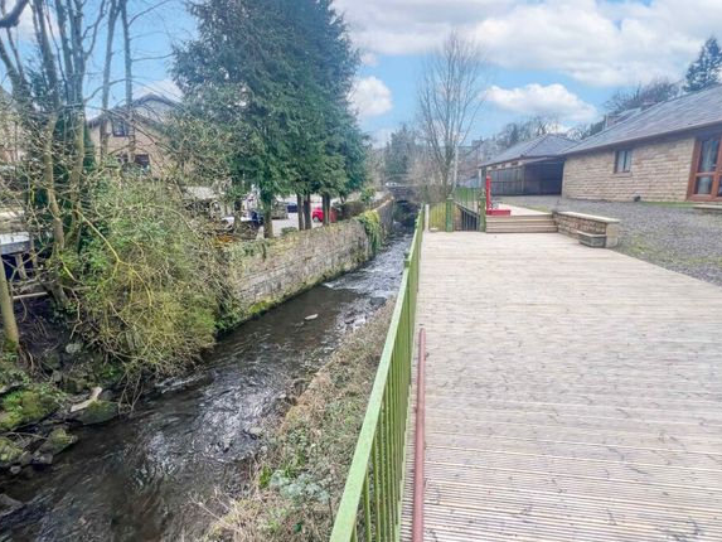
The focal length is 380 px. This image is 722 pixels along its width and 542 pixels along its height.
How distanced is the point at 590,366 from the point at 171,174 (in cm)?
826

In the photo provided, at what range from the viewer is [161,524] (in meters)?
4.30

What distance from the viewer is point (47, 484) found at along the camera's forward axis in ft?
16.4

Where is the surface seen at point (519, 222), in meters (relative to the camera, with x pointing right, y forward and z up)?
(5.26, 12.46, 1.61)

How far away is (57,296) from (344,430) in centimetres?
683

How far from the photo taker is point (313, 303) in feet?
39.9

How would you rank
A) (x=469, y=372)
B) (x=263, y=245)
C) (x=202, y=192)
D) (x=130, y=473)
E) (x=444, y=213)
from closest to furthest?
1. (x=469, y=372)
2. (x=130, y=473)
3. (x=202, y=192)
4. (x=263, y=245)
5. (x=444, y=213)

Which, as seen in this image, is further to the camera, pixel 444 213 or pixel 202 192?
pixel 444 213

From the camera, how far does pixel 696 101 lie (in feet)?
53.0

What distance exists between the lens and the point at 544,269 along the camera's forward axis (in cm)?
736

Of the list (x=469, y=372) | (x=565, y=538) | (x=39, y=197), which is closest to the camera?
(x=565, y=538)

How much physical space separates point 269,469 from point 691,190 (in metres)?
16.9

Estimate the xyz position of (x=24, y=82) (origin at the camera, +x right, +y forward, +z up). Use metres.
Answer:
(-6.25, 7.19, 3.50)

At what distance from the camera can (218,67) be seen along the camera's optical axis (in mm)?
11313

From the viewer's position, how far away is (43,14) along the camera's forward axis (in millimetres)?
7743

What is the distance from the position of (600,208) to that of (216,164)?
47.3 feet

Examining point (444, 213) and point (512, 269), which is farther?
point (444, 213)

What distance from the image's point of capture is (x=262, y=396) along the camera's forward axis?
6756mm

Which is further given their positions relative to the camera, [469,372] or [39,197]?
[39,197]

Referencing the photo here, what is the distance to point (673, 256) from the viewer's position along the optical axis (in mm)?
7794

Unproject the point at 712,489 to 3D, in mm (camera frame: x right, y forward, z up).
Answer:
(2029, 2151, -1261)

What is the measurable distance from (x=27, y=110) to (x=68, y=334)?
13.2 ft

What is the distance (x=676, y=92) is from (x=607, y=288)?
178 ft
